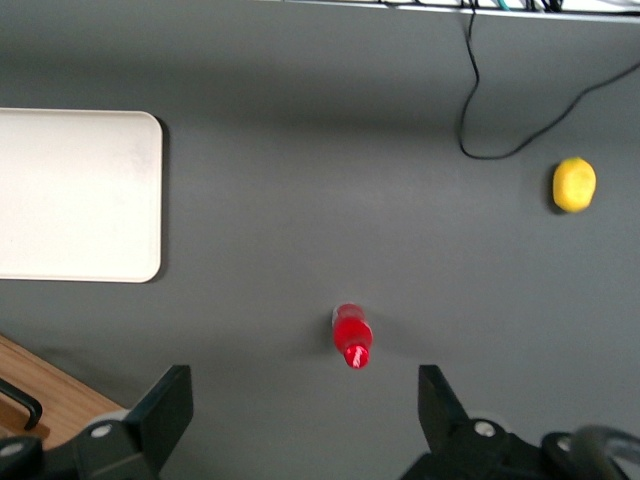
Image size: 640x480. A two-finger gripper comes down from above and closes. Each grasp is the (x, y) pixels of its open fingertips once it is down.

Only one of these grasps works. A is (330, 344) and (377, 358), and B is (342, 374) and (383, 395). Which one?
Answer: A

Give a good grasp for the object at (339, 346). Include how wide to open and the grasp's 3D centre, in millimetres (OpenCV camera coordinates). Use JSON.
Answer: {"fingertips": [[326, 336], [383, 357]], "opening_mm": 75, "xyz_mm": [37, 130, 467]}

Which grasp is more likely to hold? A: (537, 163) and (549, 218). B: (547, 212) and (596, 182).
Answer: B

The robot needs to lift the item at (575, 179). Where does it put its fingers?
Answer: [[567, 156], [577, 212]]

